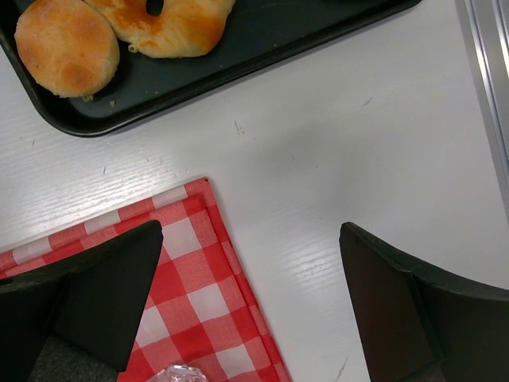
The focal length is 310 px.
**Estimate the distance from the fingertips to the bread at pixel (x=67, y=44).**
182 mm

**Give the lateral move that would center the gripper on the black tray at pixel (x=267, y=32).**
10 mm right

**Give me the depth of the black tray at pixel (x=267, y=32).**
264 mm

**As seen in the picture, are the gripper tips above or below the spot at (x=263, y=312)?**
above

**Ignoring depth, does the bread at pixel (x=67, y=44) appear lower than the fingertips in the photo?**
no

